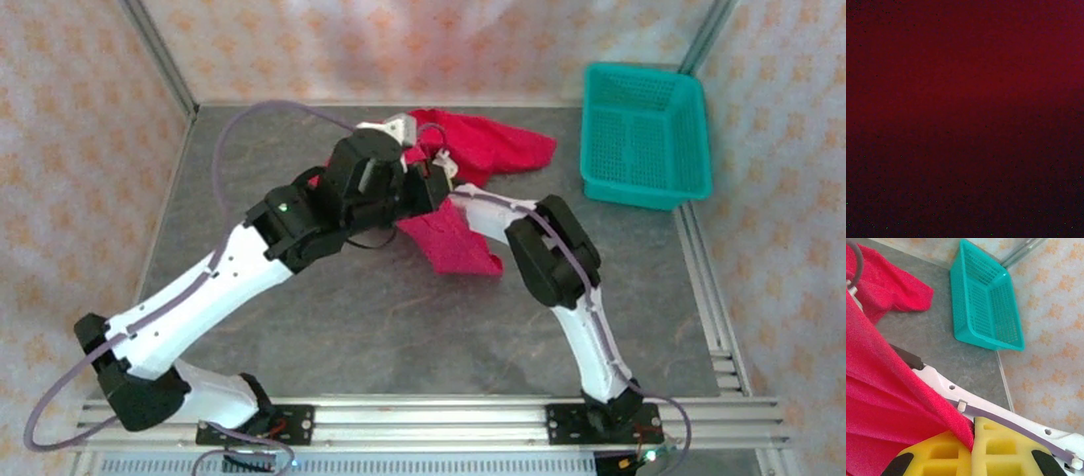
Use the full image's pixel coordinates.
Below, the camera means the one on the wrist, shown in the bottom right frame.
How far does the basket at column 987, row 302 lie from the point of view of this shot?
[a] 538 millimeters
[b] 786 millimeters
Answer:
b
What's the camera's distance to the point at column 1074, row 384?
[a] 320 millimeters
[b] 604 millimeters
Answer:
b
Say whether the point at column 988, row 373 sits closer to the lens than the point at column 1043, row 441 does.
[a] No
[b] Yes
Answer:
a
